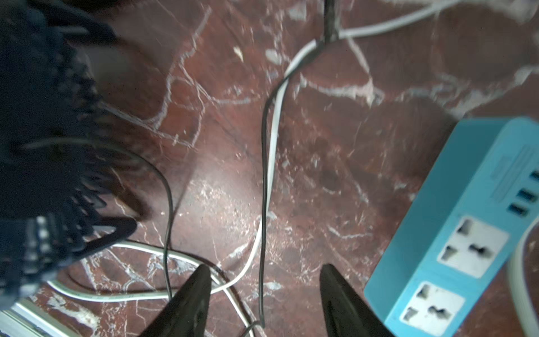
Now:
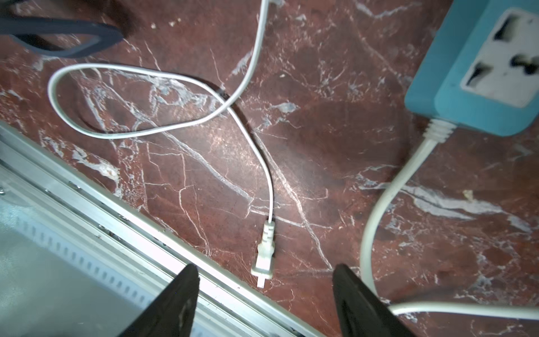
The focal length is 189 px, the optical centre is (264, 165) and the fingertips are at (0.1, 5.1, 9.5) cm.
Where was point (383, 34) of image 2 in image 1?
[348, 248]
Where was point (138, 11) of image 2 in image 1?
[151, 201]
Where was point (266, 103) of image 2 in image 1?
[256, 280]
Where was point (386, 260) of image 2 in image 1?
out of view
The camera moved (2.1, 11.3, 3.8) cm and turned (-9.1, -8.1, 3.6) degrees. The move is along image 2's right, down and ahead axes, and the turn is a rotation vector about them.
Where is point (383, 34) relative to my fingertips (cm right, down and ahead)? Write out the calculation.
In image 1: (348, 248)
Lens distortion: small, but non-square pixels can throw off triangulation
Depth ≈ 12.1 cm
Right of the camera ≈ 7.6 cm
Down from the camera ≈ -7.8 cm
From the fingertips = (right, down, depth) - fingertips = (7.6, -7.8, 12.1) - (0.1, 5.1, 9.5) = (7.5, -12.9, 2.6) cm
Would the fingertips close on that exact spot? no
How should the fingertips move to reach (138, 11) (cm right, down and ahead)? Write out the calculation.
In image 1: (151, 201)
Lens distortion: small, but non-square pixels can throw off triangulation
Depth ≈ 14.0 cm
Right of the camera ≈ -9.3 cm
Down from the camera ≈ -10.6 cm
From the fingertips = (right, down, depth) - fingertips = (-9.3, -10.6, 14.0) - (0.1, 5.1, 9.5) = (-9.4, -15.7, 4.5) cm
Would the fingertips close on that exact spot? no
